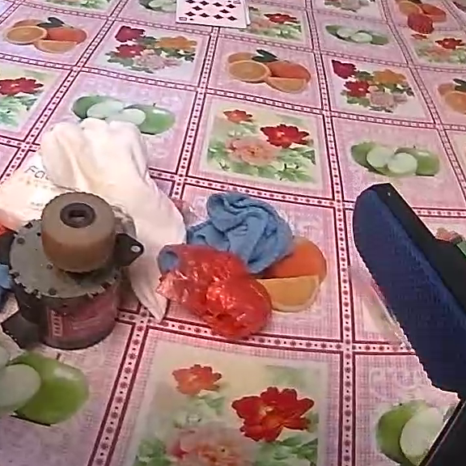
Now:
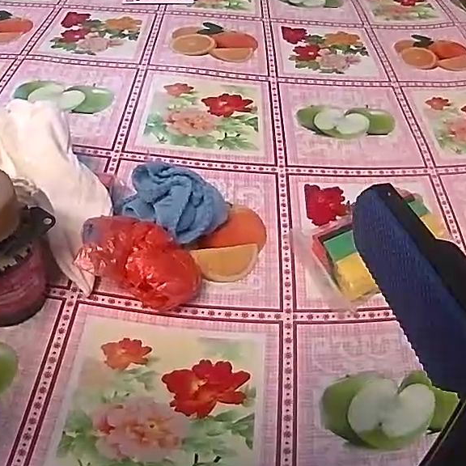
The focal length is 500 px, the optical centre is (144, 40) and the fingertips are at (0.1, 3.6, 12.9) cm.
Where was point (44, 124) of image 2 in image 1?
[124, 146]
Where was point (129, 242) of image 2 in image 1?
[211, 271]
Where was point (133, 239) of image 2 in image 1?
[214, 269]
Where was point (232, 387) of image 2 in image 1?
[297, 413]
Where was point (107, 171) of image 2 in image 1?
[172, 195]
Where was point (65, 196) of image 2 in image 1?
[143, 221]
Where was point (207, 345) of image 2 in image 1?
[274, 373]
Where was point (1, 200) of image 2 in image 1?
[103, 230]
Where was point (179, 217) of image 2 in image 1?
[253, 248]
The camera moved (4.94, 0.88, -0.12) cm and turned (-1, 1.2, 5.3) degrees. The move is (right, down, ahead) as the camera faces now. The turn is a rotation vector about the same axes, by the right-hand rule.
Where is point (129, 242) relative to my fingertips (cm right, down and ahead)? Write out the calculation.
Match in image 1: (211, 271)
Lens distortion: too large to triangulate
Depth ~ 24.9 cm
Right of the camera ~ -0.8 cm
Down from the camera ~ 10.6 cm
From the fingertips = (right, down, depth) - fingertips = (-0.8, 10.6, 24.9) - (0.1, 3.6, 12.9) = (-0.9, 7.0, 12.0) cm
Is that point where the fingertips would close? no
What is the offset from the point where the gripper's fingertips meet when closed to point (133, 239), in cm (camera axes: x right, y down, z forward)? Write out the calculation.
Match in image 1: (214, 269)
Lens distortion: too large to triangulate
Depth ~ 25.1 cm
Right of the camera ~ -0.6 cm
Down from the camera ~ 10.6 cm
From the fingertips = (right, down, depth) - fingertips = (-0.6, 10.6, 25.1) - (0.1, 3.6, 12.9) = (-0.7, 7.0, 12.2) cm
Is that point where the fingertips would close? no
